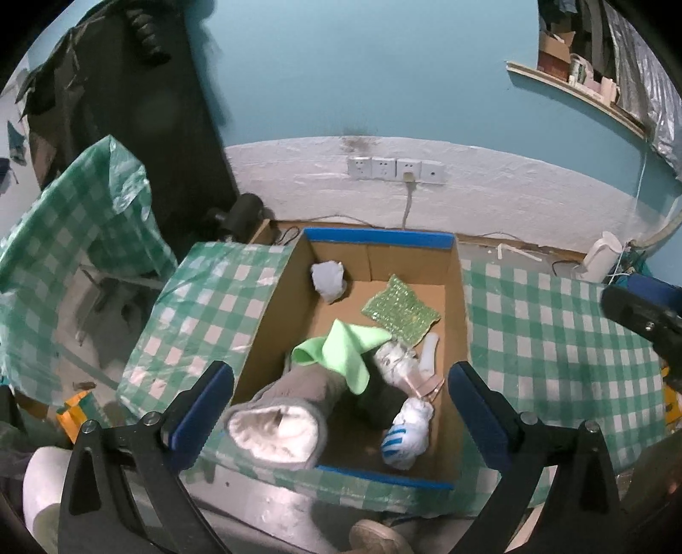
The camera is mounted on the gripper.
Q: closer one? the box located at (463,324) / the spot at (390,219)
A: It looks like the box located at (463,324) is nearer.
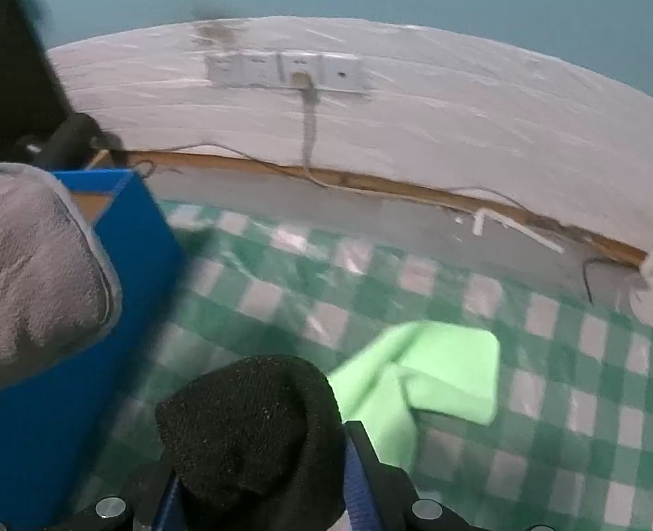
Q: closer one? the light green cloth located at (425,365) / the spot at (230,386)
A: It looks like the spot at (230,386) is nearer.
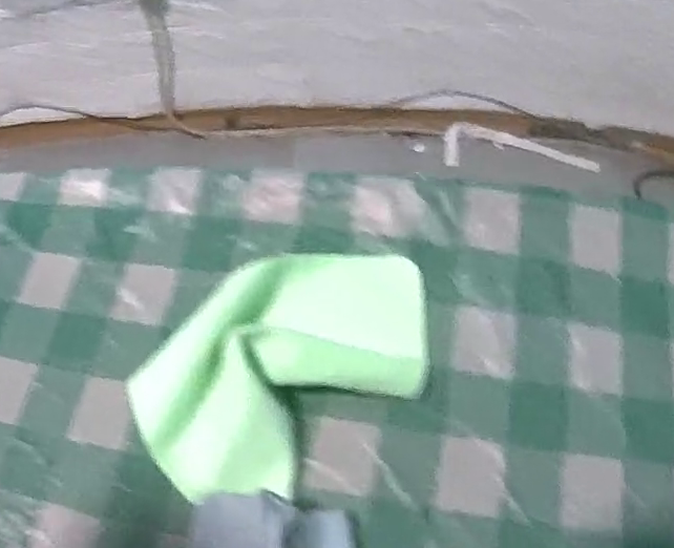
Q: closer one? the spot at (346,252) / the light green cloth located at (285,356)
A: It looks like the light green cloth located at (285,356) is nearer.
